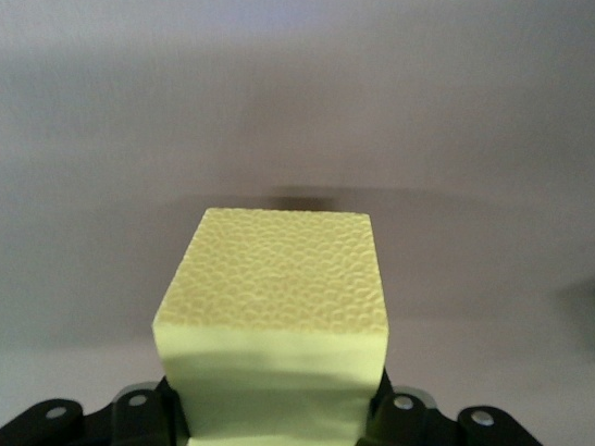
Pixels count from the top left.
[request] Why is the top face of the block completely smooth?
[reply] It isn't smooth; it's bumpy.
[request] depth from camera for the spot at (x=123, y=102)
Use m. Format: JSON
[reply] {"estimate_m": 0.164}
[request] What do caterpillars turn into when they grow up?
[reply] Caterpillars turn into butterflies or moths.
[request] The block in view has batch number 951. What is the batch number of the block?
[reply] 951
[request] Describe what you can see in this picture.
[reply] A pale yellow block with a pebbly textured top sits between two black gripper fingers with metal screws or pins. Behind it is a plain greyish surface with some soft shadows.
[request] Please tell me the depth of the spot at (x=12, y=227) as seen from the camera. Use m. Format: JSON
[reply] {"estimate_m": 0.194}
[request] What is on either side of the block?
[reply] Black gripper fingers
[request] Distance of the yellow block seen at (x=280, y=308) from the lens? Use m. Format: JSON
[reply] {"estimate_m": 0.112}
